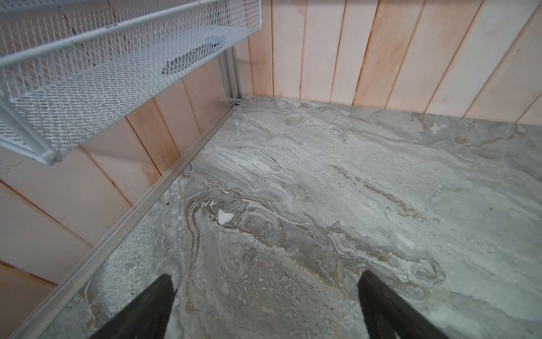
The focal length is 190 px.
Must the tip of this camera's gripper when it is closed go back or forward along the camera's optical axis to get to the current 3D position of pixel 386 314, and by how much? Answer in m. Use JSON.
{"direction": "back", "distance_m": 0.022}

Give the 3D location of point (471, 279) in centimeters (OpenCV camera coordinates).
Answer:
(18.8, 8.9, 17.3)

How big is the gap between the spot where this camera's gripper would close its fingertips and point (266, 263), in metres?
0.11

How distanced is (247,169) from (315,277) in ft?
0.53

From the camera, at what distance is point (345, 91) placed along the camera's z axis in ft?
1.37

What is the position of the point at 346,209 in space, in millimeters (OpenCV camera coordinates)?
(98, 40, 230)

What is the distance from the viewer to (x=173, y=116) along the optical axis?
1.155 ft

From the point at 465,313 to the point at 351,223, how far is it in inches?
4.19

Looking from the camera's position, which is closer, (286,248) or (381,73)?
(286,248)

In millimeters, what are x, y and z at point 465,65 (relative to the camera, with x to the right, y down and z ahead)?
(343, -175, 326)

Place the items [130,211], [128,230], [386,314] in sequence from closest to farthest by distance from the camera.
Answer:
[386,314], [128,230], [130,211]

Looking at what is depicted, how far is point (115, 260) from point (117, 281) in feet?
0.08

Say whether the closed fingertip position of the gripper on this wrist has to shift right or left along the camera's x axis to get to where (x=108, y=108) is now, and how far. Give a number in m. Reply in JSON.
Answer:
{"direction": "left", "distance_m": 0.116}

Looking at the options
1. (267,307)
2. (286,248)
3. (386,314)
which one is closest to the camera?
(386,314)

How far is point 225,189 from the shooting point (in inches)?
10.39

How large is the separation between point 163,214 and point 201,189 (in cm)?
5.4

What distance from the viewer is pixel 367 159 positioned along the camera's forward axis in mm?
284

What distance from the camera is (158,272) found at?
196 millimetres

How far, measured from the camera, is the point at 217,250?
207 millimetres

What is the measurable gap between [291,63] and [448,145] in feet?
1.05

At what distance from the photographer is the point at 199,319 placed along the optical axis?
0.17 meters

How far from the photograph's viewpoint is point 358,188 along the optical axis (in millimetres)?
249

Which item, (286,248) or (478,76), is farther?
(478,76)

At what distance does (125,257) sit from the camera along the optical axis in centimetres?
20.9

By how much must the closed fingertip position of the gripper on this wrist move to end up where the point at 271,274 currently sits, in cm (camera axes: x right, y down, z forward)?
(0.7, 4.1, 9.4)

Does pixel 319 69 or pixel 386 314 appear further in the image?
pixel 319 69

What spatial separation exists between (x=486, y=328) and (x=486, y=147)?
0.25 m
